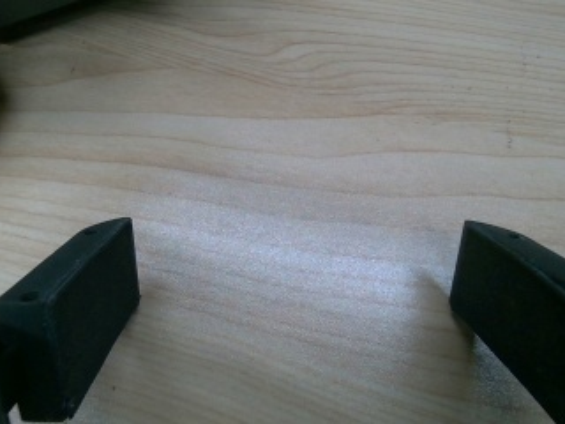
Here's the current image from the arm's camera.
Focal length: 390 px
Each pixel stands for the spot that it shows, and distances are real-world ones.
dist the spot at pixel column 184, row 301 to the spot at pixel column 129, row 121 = 4 centimetres.
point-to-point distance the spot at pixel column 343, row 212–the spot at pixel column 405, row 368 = 3 centimetres.
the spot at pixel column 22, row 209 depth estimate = 7 centimetres.
